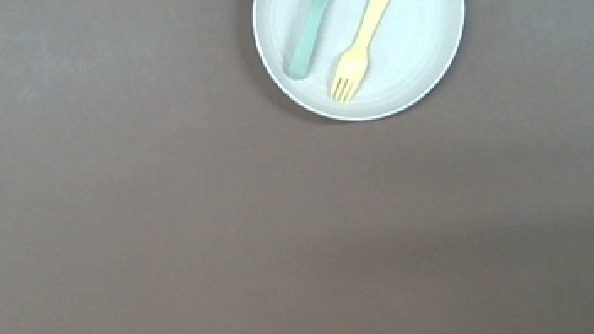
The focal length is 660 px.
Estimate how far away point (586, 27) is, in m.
0.634
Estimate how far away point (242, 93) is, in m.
0.652
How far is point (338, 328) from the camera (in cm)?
68.5
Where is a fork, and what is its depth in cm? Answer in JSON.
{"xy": [350, 70], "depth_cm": 63.7}
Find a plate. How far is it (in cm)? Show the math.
Location: (414, 44)
Edge pixels: (253, 12), (463, 12)
Size in the image = 463 - 253 = 210 px
Actual size ~ 20.0 cm
Depth = focal length * actual size / size in the image = 660 * 20.0 / 210 = 62.9 cm
